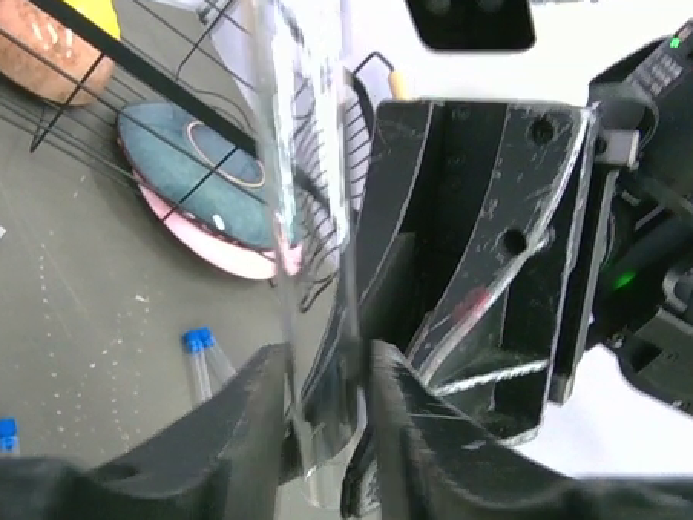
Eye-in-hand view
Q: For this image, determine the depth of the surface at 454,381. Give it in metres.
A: about 0.16 metres
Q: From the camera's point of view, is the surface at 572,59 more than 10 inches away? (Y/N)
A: Y
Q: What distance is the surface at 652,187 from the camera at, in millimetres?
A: about 235 millimetres
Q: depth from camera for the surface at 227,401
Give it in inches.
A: about 4 inches
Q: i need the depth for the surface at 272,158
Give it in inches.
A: about 4 inches
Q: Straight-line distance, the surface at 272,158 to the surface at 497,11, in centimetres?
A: about 11 centimetres
